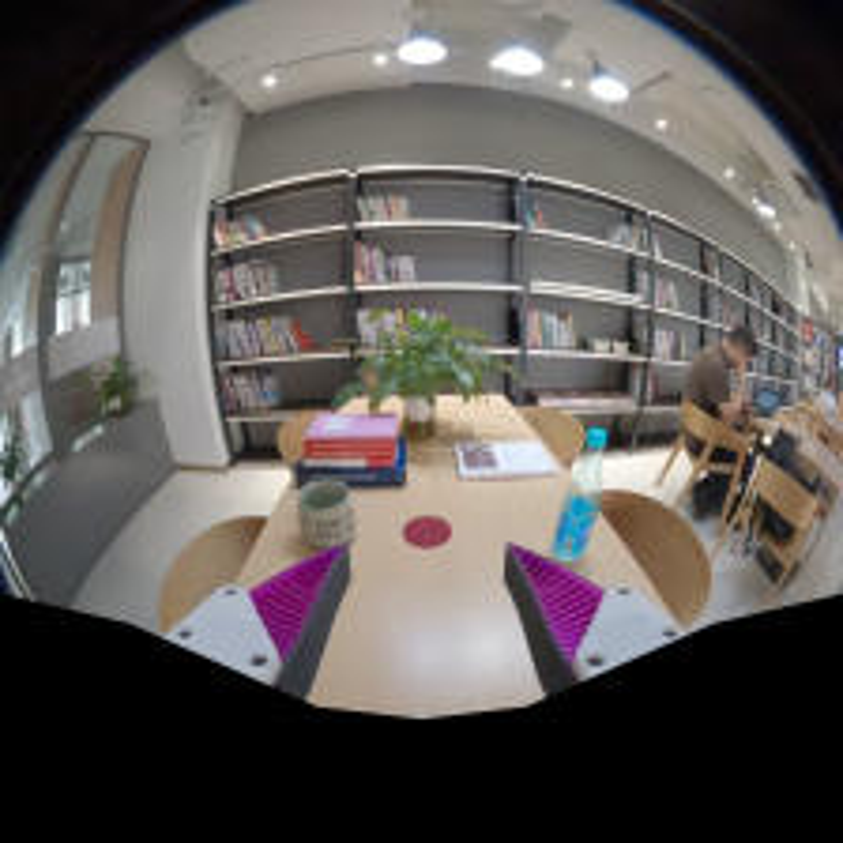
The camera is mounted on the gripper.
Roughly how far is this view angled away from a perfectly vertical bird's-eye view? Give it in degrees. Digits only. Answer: 69
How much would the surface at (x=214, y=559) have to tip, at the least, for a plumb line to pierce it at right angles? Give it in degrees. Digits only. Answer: 65
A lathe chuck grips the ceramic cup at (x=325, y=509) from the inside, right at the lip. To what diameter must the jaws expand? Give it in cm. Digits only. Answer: 8.7
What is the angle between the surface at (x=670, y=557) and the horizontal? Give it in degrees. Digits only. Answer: 62
